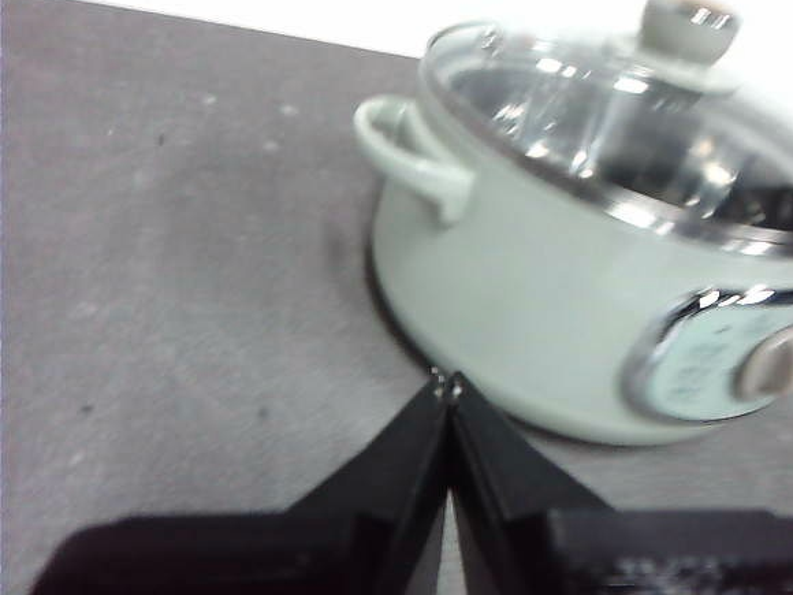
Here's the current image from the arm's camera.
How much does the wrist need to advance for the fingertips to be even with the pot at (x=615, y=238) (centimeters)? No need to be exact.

about 11 cm

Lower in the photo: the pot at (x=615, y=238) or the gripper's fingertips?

the gripper's fingertips

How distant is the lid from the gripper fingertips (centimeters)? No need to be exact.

about 33 cm

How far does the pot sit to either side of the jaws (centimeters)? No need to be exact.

6 cm right

